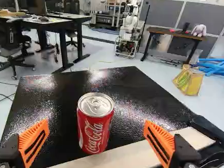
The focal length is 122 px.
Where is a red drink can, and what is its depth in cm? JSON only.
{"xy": [95, 127], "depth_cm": 18.3}
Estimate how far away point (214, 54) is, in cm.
260.6
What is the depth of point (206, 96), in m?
1.846
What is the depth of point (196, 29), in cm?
221.6
